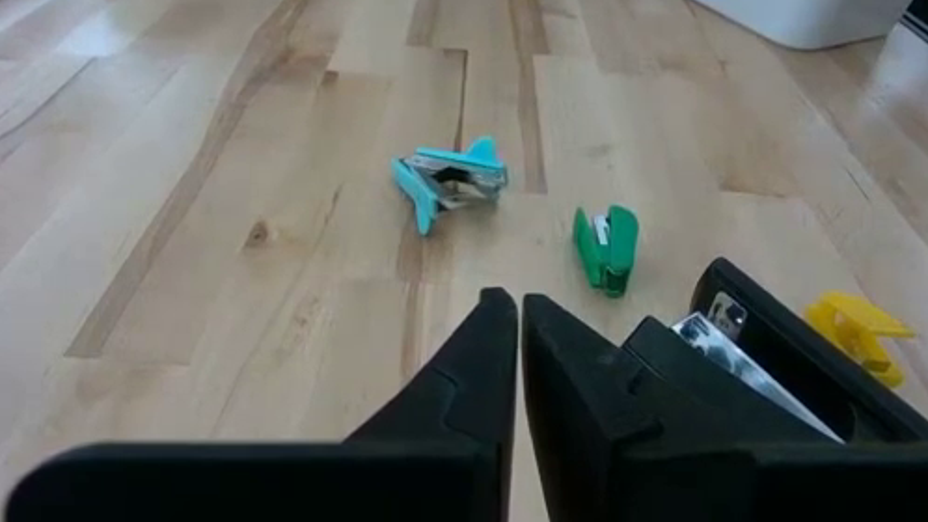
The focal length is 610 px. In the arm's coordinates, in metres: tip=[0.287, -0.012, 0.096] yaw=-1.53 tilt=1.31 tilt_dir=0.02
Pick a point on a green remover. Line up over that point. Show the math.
Green remover: pixel (608, 245)
Where the gripper would land: (484, 517)
Offset right in the picture ~ 0.047 m
Offset up in the picture ~ 0.096 m
Picture right, in the arm's axes = (cos(yaw), sin(yaw)) = (cos(-1.53), sin(-1.53)) = (0.041, -0.999)
Picture up, in the arm's axes = (-sin(yaw), cos(yaw)) = (0.999, 0.041)
Move = offset right * picture right + offset up * picture up = 0.047 * (0.041, -0.999) + 0.096 * (0.999, 0.041) = (0.098, -0.043) m
Target = tip + move = (0.287, -0.012) + (0.098, -0.043) = (0.385, -0.055) m
Distance to move = sqrt(0.098**2 + (-0.043)**2) = 0.107 m
Lined up to begin with (within 0.02 m)? 0.107 >= 0.02, so no
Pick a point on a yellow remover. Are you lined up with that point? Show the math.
Yellow remover: pixel (858, 325)
Where the gripper would land: (484, 517)
Offset right in the picture ~ 0.127 m
Offset up in the picture ~ 0.064 m
Picture right, in the arm's axes = (cos(yaw), sin(yaw)) = (cos(-1.53), sin(-1.53)) = (0.041, -0.999)
Picture up, in the arm's axes = (-sin(yaw), cos(yaw)) = (0.999, 0.041)
Move = offset right * picture right + offset up * picture up = 0.127 * (0.041, -0.999) + 0.064 * (0.999, 0.041) = (0.069, -0.124) m
Target = tip + move = (0.287, -0.012) + (0.069, -0.124) = (0.356, -0.136) m
Distance to move = sqrt(0.069**2 + (-0.124)**2) = 0.142 m
Lined up (within 0.02 m)? 0.142 >= 0.02, so no
